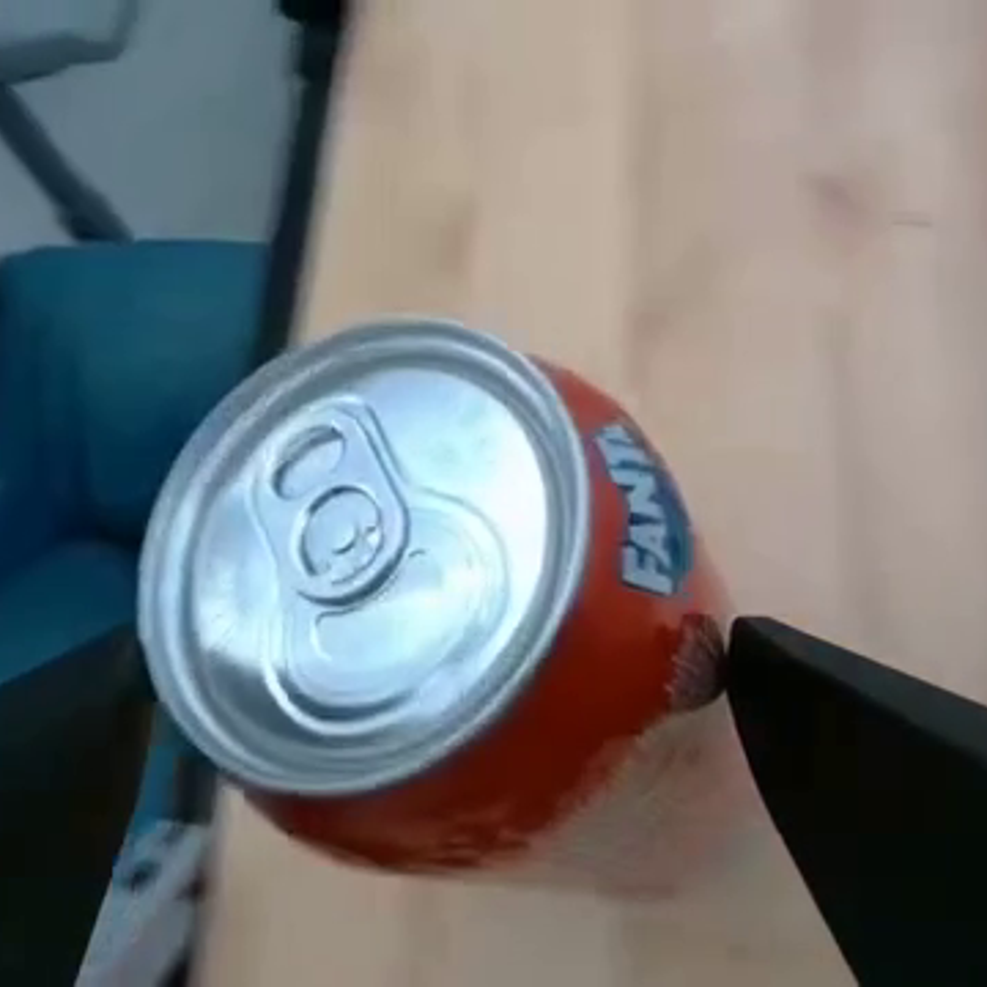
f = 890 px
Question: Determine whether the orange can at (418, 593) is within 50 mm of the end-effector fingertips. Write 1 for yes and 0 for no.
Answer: 1

